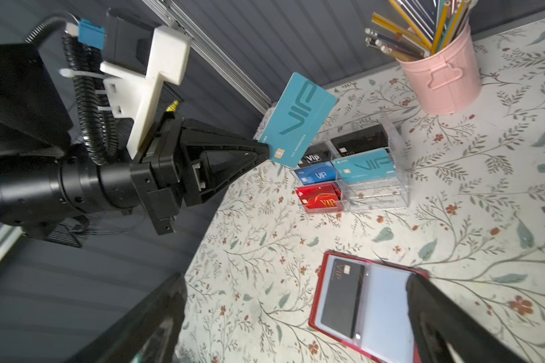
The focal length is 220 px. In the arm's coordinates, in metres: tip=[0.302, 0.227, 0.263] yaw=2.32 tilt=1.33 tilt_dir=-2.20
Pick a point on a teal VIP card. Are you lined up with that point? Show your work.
Teal VIP card: at (306, 103)
Where the gripper would land if lowered straight down: (446, 354)
Gap right in the picture ~ 0.001 m
Gap up in the picture ~ 0.156 m
Picture right, in the arm's axes = (cos(yaw), sin(yaw)) = (cos(2.32), sin(2.32)) = (-0.681, 0.732)
Picture up, in the arm's axes = (-sin(yaw), cos(yaw)) = (-0.732, -0.681)
Move = gap right * picture right + gap up * picture up = 0.001 * (-0.681, 0.732) + 0.156 * (-0.732, -0.681) = (-0.115, -0.106) m
Target = tip + move = (0.302, 0.227) + (-0.115, -0.106) = (0.187, 0.121) m
Distance to move = sqrt((-0.115)**2 + (-0.106)**2) = 0.156 m
Lined up (within 0.02 m)? 0.156 >= 0.02, so no
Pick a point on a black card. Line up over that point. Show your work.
Black card: at (339, 312)
Where the gripper would land if lowered straight down: (446, 354)
Gap right in the picture ~ -0.115 m
Gap up in the picture ~ 0.052 m
Picture right, in the arm's axes = (cos(yaw), sin(yaw)) = (cos(2.32), sin(2.32)) = (-0.681, 0.732)
Picture up, in the arm's axes = (-sin(yaw), cos(yaw)) = (-0.732, -0.681)
Move = gap right * picture right + gap up * picture up = -0.115 * (-0.681, 0.732) + 0.052 * (-0.732, -0.681) = (0.040, -0.120) m
Target = tip + move = (0.302, 0.227) + (0.040, -0.120) = (0.342, 0.107) m
Distance to move = sqrt(0.040**2 + (-0.120)**2) = 0.126 m
Lined up already (within 0.02 m)? 0.126 >= 0.02, so no
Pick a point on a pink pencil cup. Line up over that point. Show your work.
Pink pencil cup: at (443, 77)
Where the gripper would land if lowered straight down: (446, 354)
Gap right in the picture ~ 0.138 m
Gap up in the picture ~ 0.266 m
Picture right, in the arm's axes = (cos(yaw), sin(yaw)) = (cos(2.32), sin(2.32)) = (-0.681, 0.732)
Picture up, in the arm's axes = (-sin(yaw), cos(yaw)) = (-0.732, -0.681)
Move = gap right * picture right + gap up * picture up = 0.138 * (-0.681, 0.732) + 0.266 * (-0.732, -0.681) = (-0.289, -0.080) m
Target = tip + move = (0.302, 0.227) + (-0.289, -0.080) = (0.013, 0.147) m
Distance to move = sqrt((-0.289)**2 + (-0.080)**2) = 0.300 m
Lined up already (within 0.02 m)? 0.300 >= 0.02, so no
